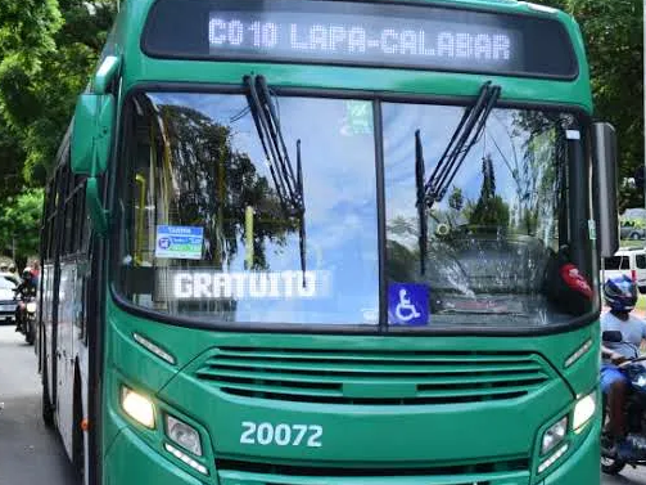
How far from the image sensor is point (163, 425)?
20.5 ft

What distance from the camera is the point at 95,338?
7.09m

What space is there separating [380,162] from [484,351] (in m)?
1.01

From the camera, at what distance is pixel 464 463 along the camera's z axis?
631 cm

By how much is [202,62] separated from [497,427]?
2.24 metres

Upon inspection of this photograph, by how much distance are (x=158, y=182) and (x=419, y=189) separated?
1244 mm

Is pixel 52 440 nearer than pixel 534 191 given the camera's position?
No

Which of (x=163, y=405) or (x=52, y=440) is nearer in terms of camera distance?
(x=163, y=405)

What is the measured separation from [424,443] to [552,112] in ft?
6.14

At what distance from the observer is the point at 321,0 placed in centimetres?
680

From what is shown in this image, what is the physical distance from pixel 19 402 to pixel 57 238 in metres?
4.90

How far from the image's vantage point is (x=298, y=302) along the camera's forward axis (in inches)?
247

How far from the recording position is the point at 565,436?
6597mm

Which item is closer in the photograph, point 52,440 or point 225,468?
point 225,468

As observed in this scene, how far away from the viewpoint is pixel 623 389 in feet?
33.3

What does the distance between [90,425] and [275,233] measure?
5.95ft

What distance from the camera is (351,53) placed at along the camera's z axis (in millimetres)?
6701

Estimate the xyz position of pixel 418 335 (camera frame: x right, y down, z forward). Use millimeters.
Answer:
(434, 422, 6246)

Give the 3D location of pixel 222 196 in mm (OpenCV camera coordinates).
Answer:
(-472, -218, 6416)

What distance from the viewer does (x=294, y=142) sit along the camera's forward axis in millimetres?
6476

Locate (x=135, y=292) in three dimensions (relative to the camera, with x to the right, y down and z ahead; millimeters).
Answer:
(-888, 237, 6450)
